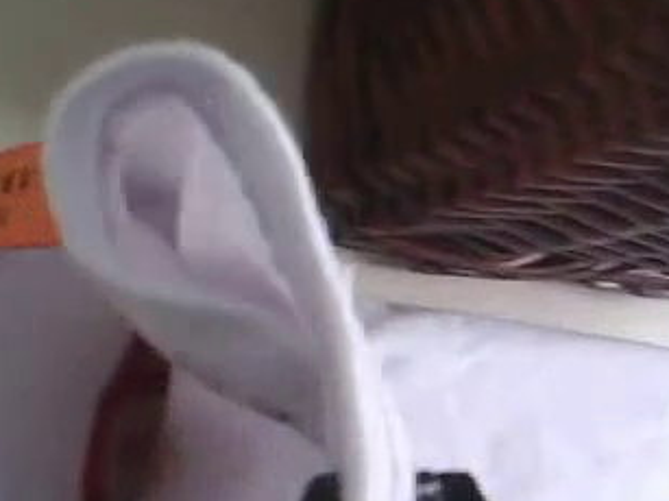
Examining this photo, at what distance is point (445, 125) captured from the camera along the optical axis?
30.3 centimetres

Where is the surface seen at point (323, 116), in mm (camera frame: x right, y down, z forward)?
(-4, -47, 376)

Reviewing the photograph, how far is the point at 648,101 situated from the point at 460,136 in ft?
0.203

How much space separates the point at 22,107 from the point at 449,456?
0.203 meters

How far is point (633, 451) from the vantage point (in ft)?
1.542

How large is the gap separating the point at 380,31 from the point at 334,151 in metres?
0.045

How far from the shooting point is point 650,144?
264 millimetres

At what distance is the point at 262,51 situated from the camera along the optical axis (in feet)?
1.336

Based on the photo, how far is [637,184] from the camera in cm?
29.8

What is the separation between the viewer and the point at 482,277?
0.442 meters

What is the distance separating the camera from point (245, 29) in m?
0.405

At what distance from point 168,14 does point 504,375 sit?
0.195m

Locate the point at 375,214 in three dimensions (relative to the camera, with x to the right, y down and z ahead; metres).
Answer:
(0.014, -0.012, 0.359)

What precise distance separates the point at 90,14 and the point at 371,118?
107 millimetres

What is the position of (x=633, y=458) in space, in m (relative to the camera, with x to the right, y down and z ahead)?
(0.132, 0.092, 0.470)

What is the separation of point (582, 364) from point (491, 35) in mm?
217

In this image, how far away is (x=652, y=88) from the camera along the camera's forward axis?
0.245 m

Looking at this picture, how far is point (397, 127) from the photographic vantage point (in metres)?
0.326
